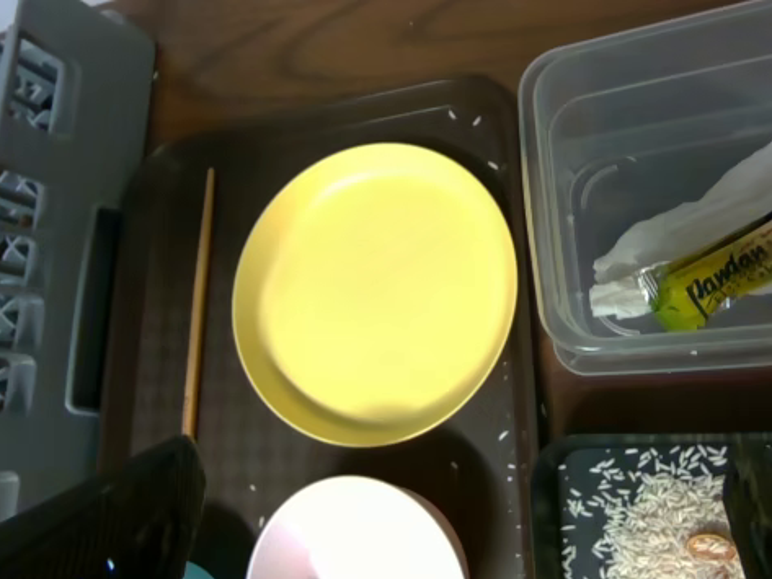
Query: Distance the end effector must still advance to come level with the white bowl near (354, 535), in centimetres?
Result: 14.8
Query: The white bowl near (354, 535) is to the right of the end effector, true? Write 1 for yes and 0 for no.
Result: 0
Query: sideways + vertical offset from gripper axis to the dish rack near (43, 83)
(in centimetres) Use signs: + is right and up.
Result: -28.8, 5.1
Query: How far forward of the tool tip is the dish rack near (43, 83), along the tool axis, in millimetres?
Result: 314
